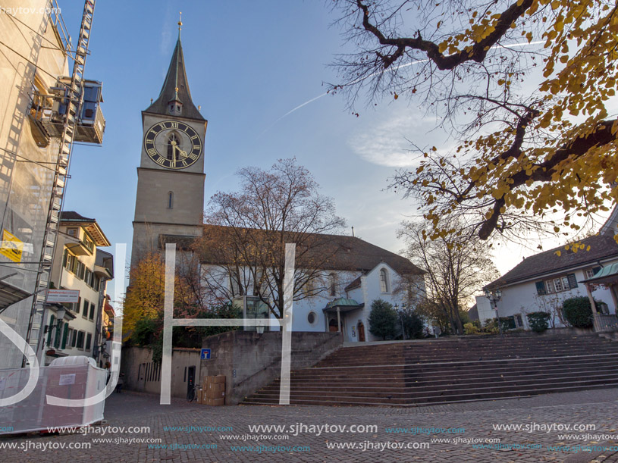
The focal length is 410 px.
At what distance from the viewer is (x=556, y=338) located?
2031cm

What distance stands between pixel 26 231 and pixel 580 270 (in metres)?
33.1

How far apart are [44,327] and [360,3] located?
1318 centimetres

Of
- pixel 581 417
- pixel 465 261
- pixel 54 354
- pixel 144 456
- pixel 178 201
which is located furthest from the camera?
pixel 178 201

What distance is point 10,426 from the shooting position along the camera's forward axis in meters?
8.29

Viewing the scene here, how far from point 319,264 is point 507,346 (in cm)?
947

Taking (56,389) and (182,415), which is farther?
(182,415)

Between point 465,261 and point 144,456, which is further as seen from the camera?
point 465,261

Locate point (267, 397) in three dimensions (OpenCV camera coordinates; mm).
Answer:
(-1665, 6595, 16115)

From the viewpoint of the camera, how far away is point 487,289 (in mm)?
30529

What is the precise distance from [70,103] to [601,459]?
61.0 ft

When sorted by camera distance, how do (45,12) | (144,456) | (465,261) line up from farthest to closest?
(465,261) > (45,12) > (144,456)

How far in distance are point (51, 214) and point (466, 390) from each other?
15858 millimetres

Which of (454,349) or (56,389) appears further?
(454,349)

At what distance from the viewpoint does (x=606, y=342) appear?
19.5m

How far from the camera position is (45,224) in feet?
51.4

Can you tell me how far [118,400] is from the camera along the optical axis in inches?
879

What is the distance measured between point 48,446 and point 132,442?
4.77ft

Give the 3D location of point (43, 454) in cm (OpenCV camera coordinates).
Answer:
(-440, 369, 662)

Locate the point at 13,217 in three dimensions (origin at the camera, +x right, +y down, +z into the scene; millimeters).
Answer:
(-10048, -488, 13539)

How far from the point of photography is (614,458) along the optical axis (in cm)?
421

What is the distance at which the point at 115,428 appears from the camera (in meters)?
9.57

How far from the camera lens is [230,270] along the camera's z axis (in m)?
23.3
